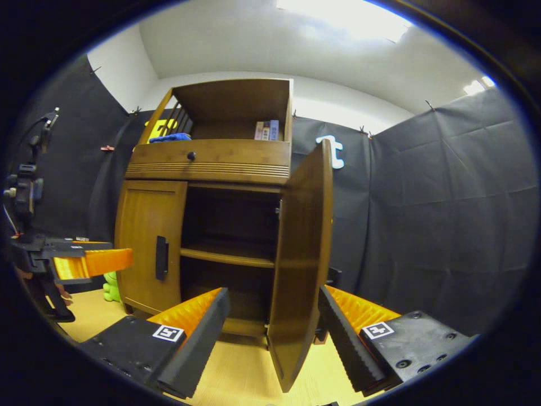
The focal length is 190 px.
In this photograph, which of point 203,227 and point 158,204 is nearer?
point 158,204

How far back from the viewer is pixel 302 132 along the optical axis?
114.3cm

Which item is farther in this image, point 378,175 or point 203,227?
point 378,175

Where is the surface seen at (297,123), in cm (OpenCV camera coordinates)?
(19.5, -64.9, 116.9)

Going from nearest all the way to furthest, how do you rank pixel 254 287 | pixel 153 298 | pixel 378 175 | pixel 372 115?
1. pixel 153 298
2. pixel 254 287
3. pixel 378 175
4. pixel 372 115

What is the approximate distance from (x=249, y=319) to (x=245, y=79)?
1.099 metres

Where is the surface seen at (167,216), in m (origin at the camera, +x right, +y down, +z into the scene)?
(-0.301, 0.044, 0.466)

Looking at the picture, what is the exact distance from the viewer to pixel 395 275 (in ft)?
2.371

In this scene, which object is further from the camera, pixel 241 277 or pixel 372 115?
pixel 372 115

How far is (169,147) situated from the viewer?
507 millimetres

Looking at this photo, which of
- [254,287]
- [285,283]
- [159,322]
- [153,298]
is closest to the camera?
[159,322]

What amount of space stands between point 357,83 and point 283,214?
8.231 feet

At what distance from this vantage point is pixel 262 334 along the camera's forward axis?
43.3 cm

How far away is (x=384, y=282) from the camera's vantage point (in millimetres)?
782

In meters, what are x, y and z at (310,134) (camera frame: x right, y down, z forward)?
(0.277, -0.537, 1.142)

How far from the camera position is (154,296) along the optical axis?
1.369 ft

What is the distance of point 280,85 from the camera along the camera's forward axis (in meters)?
0.654

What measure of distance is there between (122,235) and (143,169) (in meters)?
0.263

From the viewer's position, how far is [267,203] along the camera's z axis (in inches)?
32.07

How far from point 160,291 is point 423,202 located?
1188 millimetres

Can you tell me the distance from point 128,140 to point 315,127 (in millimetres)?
1367

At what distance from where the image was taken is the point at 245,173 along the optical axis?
483mm

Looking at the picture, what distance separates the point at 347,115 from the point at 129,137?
1.994 meters
